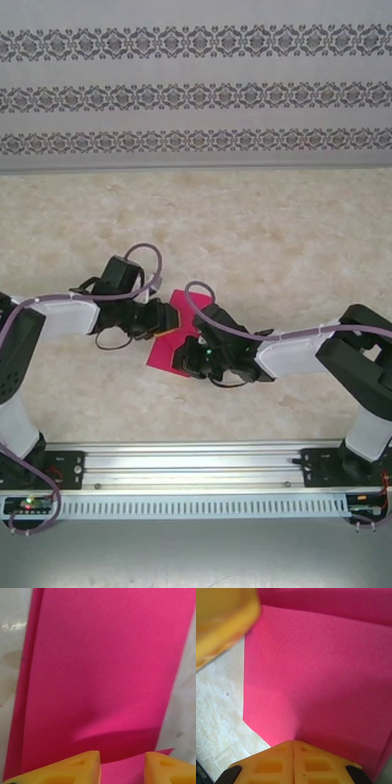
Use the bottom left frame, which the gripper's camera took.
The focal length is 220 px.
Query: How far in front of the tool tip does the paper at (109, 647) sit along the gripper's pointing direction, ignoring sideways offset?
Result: around 31 millimetres
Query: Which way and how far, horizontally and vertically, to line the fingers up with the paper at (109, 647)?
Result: left: 7 millimetres; up: 41 millimetres
